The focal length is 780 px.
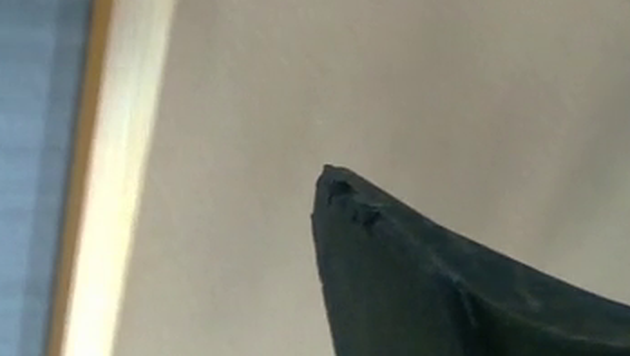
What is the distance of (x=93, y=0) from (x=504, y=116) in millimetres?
137

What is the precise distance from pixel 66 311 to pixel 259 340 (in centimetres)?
7.0

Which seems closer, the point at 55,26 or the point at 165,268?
the point at 55,26

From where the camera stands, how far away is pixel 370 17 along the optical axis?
0.23 m

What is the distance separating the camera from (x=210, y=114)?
0.22 meters

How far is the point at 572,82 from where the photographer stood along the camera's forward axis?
0.876ft

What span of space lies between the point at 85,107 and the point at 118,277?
0.06m

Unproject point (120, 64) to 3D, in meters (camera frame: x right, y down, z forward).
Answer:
(-0.050, -0.029, 0.193)

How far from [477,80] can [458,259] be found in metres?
0.16

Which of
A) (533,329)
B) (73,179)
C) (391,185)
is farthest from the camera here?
(391,185)

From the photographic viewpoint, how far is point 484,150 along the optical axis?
0.27 meters

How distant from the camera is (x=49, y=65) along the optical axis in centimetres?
19.5

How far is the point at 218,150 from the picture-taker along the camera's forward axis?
0.23m

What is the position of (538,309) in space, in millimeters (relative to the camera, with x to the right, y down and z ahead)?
(21, 13, 85)

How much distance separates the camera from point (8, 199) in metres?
0.21

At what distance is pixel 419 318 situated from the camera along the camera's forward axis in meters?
0.10

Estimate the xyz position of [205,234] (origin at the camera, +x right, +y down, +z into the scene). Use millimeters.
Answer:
(-34, 17, 242)

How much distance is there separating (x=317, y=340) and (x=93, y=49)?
136 mm

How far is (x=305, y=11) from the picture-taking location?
21.8 centimetres

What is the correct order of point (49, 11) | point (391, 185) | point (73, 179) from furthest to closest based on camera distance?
point (391, 185), point (73, 179), point (49, 11)

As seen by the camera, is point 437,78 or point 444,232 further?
point 437,78

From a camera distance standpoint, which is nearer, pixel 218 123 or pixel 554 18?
pixel 218 123

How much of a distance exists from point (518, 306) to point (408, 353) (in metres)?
0.02
